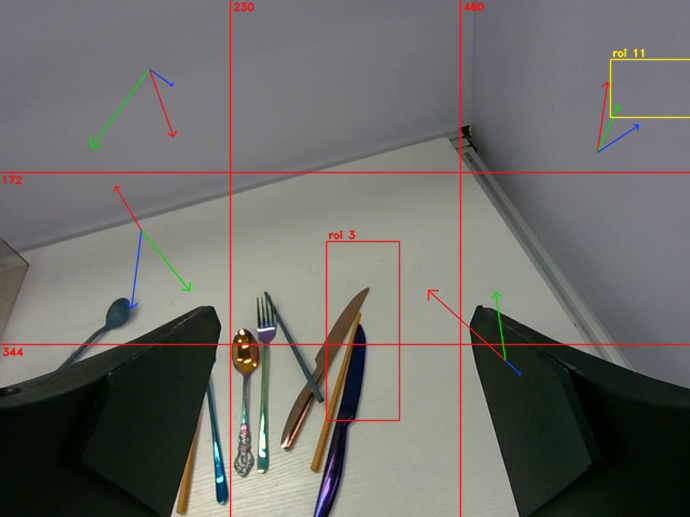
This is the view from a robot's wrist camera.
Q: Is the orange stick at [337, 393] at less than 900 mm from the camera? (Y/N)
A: Y
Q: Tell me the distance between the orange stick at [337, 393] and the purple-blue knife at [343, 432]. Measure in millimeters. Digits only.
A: 43
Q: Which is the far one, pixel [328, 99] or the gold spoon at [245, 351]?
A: pixel [328, 99]
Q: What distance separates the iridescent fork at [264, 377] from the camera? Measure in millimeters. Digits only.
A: 487
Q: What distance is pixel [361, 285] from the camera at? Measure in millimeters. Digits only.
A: 551
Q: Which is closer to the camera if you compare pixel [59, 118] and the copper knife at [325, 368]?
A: copper knife at [325, 368]
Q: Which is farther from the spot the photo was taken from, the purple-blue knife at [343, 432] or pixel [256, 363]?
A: pixel [256, 363]
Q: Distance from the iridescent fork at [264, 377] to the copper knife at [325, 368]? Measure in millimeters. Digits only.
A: 71
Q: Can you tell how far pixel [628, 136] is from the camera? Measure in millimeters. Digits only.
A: 383
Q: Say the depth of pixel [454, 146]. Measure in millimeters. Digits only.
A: 731
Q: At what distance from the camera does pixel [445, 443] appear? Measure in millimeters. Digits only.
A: 404
